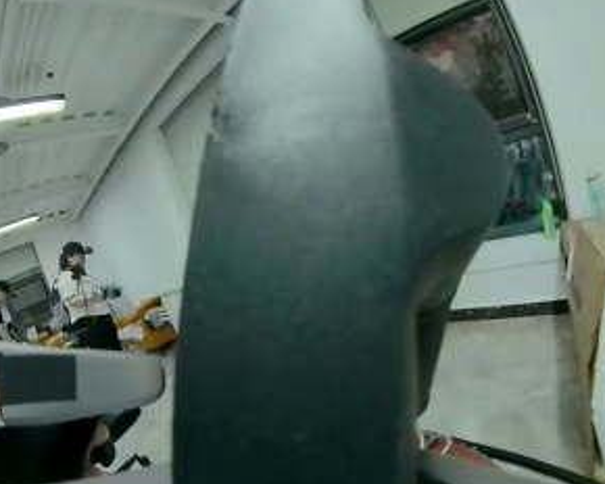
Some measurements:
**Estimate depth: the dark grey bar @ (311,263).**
about 5.8 cm

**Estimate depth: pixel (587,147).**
about 116.8 cm

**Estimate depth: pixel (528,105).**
about 152.2 cm

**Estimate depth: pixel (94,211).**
about 501.9 cm

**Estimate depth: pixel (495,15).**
about 147.7 cm

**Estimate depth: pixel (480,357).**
about 138.1 cm

